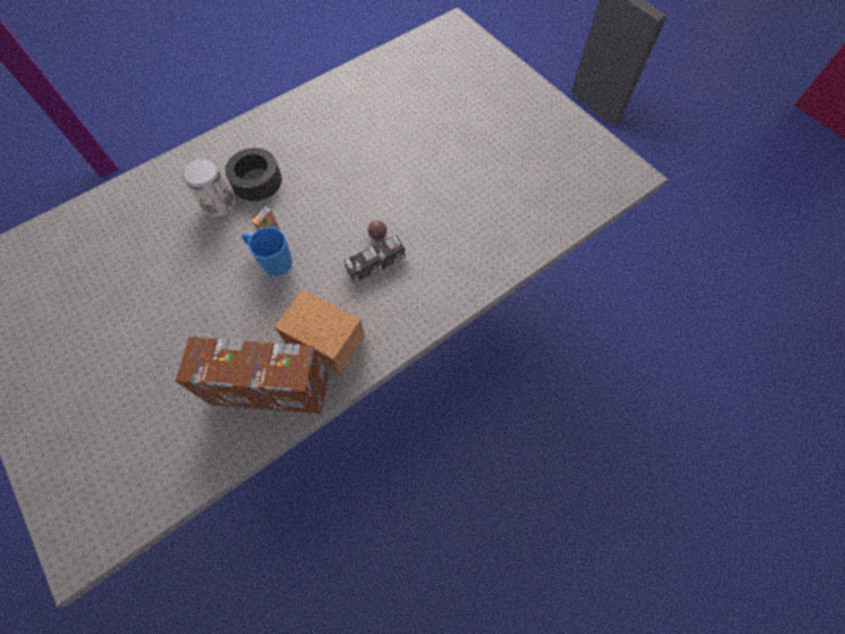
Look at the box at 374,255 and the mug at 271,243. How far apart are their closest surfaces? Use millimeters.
112 millimetres
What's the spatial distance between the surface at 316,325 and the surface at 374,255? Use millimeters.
204 millimetres
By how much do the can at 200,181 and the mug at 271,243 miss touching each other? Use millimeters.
111 millimetres
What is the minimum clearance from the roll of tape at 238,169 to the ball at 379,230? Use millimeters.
246 millimetres
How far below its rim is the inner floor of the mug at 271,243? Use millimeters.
78 millimetres
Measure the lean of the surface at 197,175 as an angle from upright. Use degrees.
90 degrees
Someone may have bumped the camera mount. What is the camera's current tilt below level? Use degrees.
65 degrees
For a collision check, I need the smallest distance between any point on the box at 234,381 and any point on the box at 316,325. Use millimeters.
10 millimetres
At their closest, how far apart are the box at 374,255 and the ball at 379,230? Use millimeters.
20 millimetres
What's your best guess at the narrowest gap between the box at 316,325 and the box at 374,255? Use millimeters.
90 millimetres
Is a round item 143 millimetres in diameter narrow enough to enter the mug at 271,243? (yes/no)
No
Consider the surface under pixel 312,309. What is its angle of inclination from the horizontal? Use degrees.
0 degrees
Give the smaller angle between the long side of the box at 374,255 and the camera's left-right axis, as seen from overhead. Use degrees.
30 degrees
